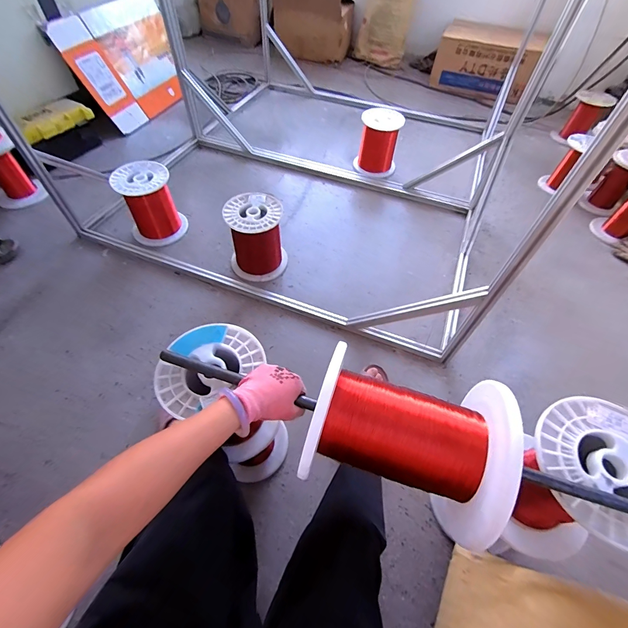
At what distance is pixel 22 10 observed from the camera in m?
1.26

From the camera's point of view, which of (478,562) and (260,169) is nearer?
(478,562)

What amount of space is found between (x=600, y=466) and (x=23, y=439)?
1.24m

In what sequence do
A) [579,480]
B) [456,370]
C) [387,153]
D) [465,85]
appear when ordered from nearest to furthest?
1. [579,480]
2. [456,370]
3. [387,153]
4. [465,85]

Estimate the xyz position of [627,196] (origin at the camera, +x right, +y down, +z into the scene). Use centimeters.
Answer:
(131.9, -49.6, 139.0)

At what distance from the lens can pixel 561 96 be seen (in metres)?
1.86

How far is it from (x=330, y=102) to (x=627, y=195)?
1.58m

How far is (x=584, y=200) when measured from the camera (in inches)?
58.20

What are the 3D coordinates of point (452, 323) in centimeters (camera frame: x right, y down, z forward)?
(46.1, 3.2, 109.5)

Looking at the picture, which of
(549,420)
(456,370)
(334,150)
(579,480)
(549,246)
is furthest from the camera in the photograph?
(334,150)

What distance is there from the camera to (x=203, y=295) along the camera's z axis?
3.737 feet

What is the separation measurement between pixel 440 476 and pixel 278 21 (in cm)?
273.9

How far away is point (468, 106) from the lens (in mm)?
2221

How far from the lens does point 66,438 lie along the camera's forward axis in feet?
2.87

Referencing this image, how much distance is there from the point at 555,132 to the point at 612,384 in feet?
5.15

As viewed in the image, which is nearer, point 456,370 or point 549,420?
point 549,420

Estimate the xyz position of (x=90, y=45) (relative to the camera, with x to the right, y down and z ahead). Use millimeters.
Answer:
(-1069, -1284, 1580)

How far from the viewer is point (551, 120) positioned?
188.6 centimetres

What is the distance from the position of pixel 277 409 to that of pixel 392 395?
156mm

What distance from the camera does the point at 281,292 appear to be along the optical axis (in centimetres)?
119.3

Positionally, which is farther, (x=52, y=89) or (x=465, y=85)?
(x=465, y=85)

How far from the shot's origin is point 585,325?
3.732 ft
